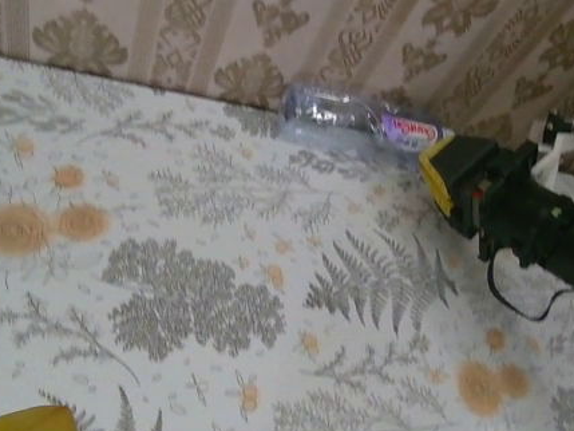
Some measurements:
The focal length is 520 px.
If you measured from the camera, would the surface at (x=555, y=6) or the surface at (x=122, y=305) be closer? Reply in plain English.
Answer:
That's the surface at (x=122, y=305).
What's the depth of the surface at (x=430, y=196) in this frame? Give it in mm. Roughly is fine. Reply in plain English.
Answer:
525 mm.
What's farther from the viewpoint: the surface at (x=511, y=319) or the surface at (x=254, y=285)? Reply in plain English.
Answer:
My answer is the surface at (x=511, y=319).
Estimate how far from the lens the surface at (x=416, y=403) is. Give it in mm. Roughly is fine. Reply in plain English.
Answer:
About 386 mm.
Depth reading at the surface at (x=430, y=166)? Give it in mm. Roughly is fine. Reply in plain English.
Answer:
Close to 448 mm.
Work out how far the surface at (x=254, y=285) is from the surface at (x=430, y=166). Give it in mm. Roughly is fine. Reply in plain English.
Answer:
Around 184 mm, point to point.
